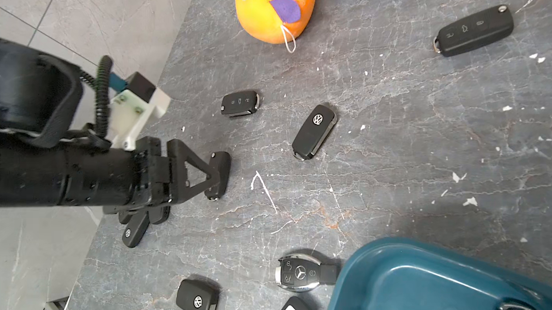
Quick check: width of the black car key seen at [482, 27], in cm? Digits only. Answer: 3.4
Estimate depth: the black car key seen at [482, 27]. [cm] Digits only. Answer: 25.9
